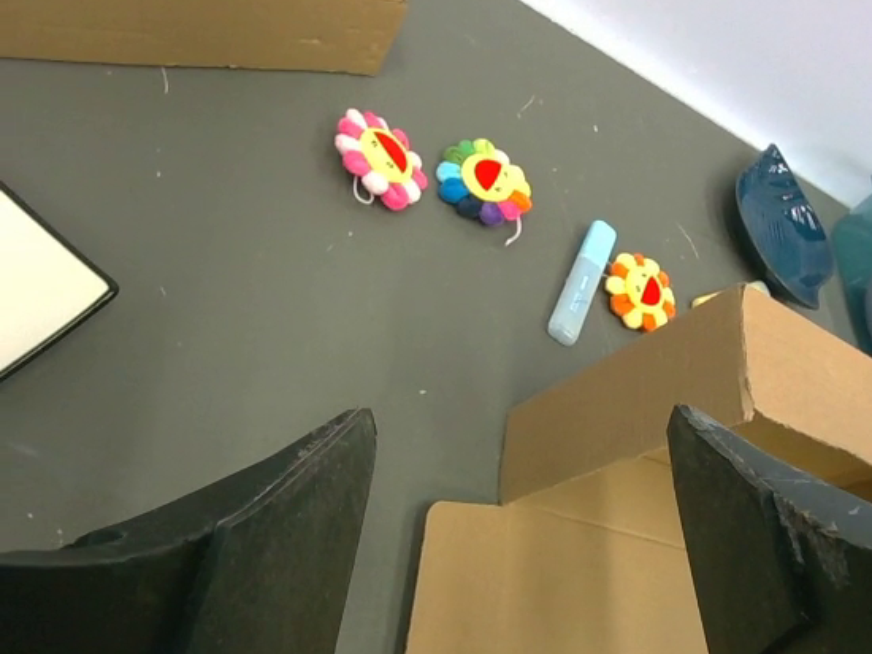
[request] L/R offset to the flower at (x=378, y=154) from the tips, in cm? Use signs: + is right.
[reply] -8.9
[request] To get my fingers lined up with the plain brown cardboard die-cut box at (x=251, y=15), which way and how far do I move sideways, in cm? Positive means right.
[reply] -15.3
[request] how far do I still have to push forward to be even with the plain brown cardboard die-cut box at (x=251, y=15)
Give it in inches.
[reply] 11.0
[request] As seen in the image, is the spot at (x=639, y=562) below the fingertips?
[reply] yes
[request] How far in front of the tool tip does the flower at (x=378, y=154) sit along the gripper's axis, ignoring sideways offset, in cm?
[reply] 25.4
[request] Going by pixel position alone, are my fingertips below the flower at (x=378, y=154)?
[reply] yes
